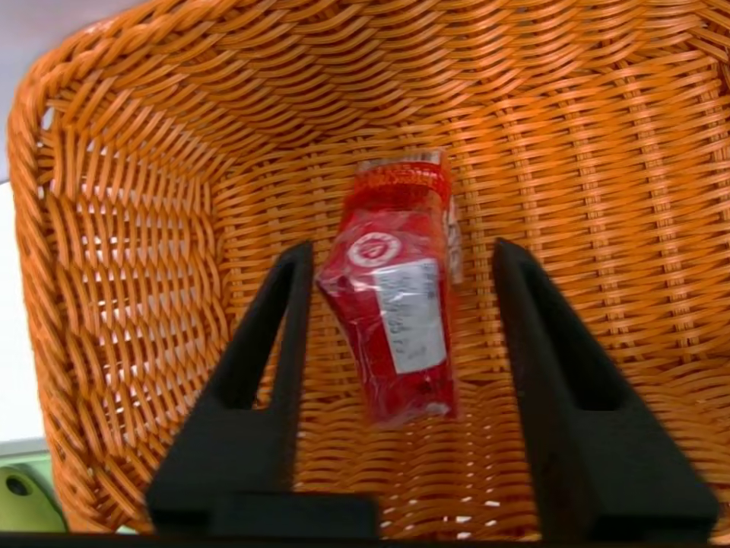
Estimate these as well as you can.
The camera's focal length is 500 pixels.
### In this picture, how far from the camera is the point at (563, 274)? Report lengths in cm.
21.9

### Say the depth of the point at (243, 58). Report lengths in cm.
19.5

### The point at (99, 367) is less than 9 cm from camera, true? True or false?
False.

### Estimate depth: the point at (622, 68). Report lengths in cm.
21.7

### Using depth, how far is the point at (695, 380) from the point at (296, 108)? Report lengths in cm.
20.0

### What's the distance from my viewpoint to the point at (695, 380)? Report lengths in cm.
19.0

